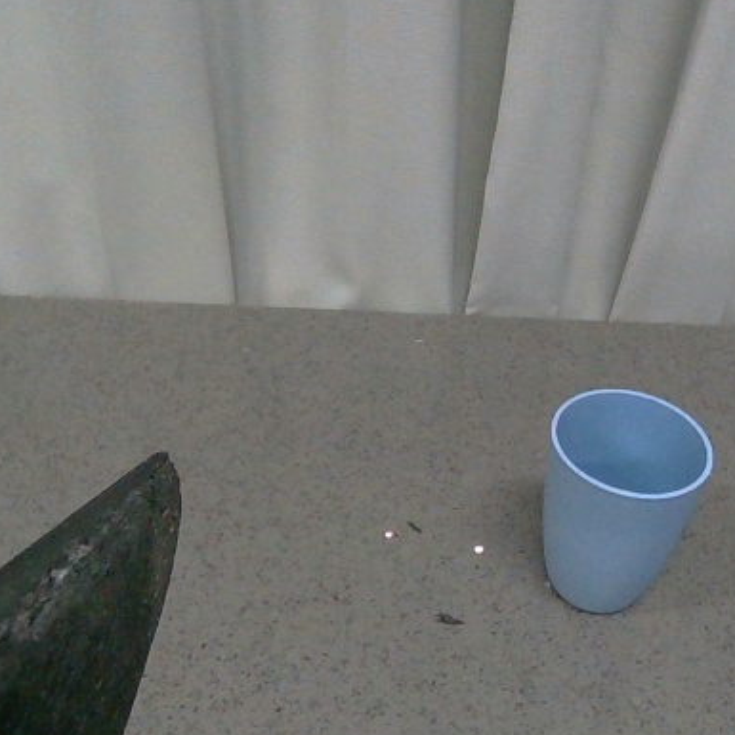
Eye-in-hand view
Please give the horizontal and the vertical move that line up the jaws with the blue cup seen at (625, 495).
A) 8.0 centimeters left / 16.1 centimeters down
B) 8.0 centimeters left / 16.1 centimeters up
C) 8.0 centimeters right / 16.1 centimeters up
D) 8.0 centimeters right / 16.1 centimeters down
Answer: D
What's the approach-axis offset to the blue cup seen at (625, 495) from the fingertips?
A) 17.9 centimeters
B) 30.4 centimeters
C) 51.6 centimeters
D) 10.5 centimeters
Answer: A
